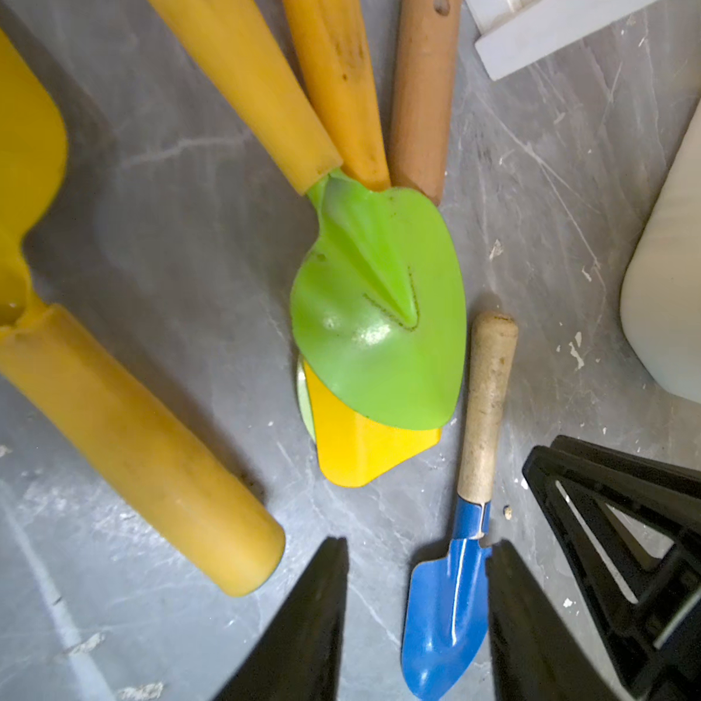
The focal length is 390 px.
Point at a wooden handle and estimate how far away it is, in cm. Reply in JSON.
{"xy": [495, 327], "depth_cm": 18.5}
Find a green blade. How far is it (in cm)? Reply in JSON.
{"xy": [378, 293], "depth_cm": 13.1}
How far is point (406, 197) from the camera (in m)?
0.133
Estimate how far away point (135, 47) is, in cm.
11.3
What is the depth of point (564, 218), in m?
0.234
